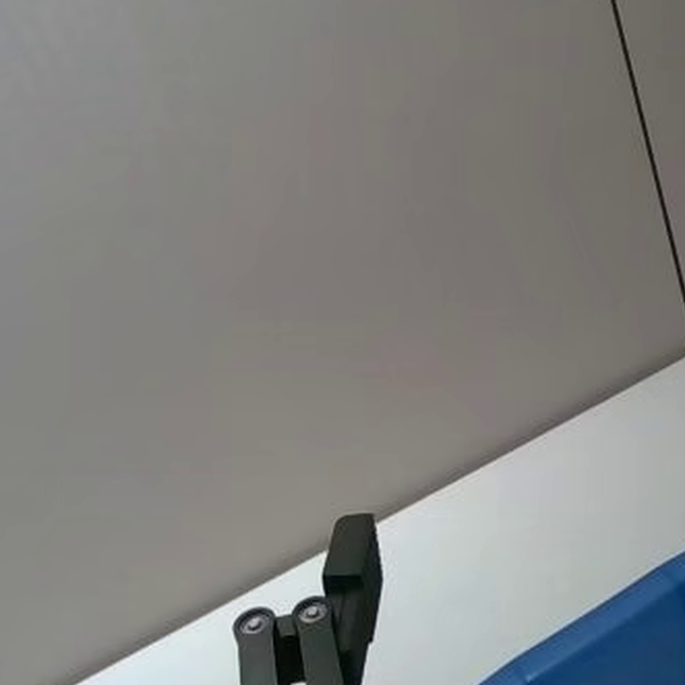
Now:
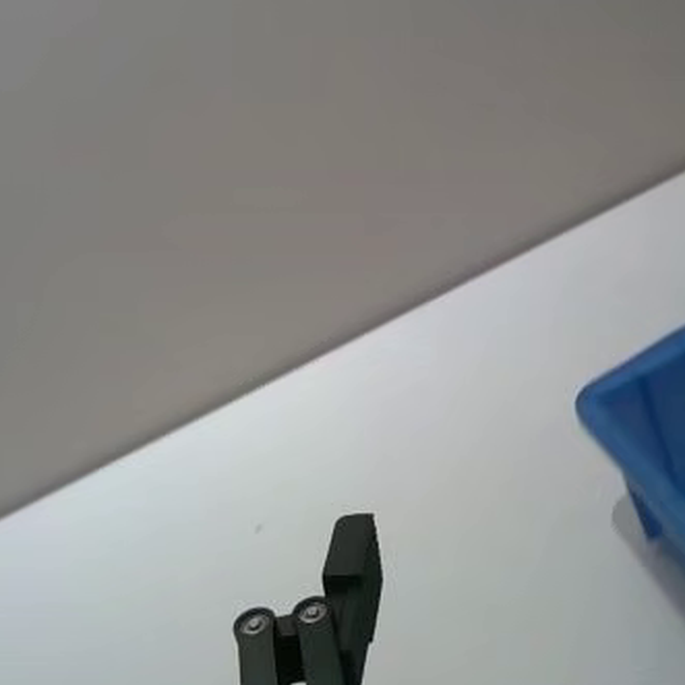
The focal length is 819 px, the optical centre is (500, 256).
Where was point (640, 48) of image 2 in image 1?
[509, 307]
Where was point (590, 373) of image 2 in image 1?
[444, 675]
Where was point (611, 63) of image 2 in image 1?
[481, 322]
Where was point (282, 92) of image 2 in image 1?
[134, 358]
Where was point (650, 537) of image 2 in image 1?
out of view
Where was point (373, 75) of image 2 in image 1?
[234, 340]
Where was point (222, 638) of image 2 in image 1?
out of view
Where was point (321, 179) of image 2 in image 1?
[172, 446]
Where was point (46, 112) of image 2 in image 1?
out of view
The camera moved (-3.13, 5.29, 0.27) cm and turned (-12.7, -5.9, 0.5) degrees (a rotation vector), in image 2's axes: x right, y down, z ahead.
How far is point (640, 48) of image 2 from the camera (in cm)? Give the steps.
In image 1: (509, 307)
Lens distortion: small
Without the rotation = (509, 307) rotated by (12.7, 5.9, -0.5) degrees = (594, 123)
Parallax in y = 123 - 48 = 75 px
Pixels from centre = 123 - 256 = -133 px
Depth = (focal length * move down - pixels from centre * move ahead) / parallax = (819 * 5.29 - (-133) * 0.27) / 75 = (4332.51 - (-35.91)) / 75 = 4368.42 / 75 = 58.2 cm
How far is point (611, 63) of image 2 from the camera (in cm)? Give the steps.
In image 1: (481, 322)
Lens distortion: small
Without the rotation = (481, 322) rotated by (12.7, 5.9, -0.5) degrees = (566, 139)
Parallax in y = 139 - 63 = 76 px
Pixels from centre = 139 - 256 = -117 px
Depth = (focal length * move down - pixels from centre * move ahead) / parallax = (819 * 5.29 - (-117) * 0.27) / 76 = (4332.51 - (-31.59)) / 76 = 4364.1 / 76 = 57.4 cm
